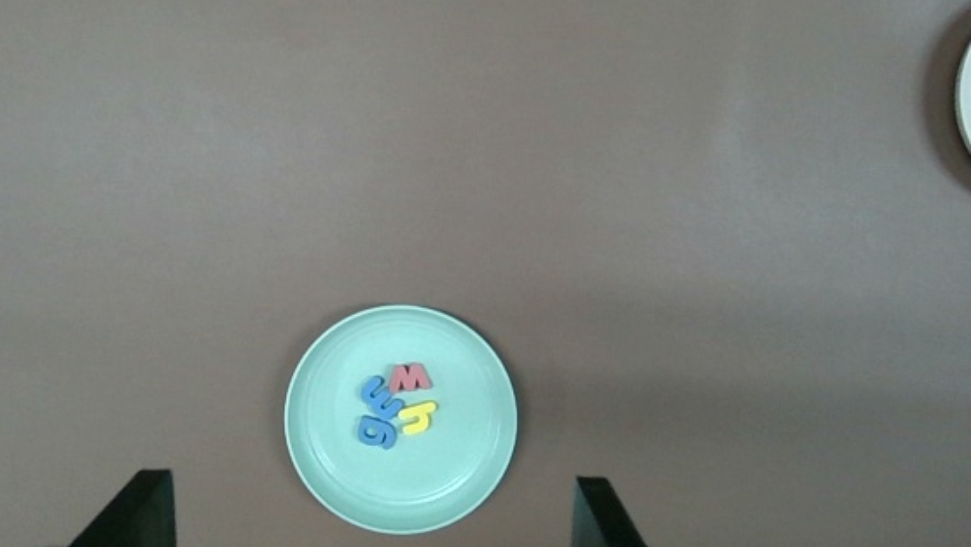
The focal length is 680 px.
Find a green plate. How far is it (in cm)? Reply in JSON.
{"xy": [409, 486], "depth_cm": 60.1}
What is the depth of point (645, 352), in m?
0.603
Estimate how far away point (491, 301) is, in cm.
60.1
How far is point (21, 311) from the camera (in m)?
0.603
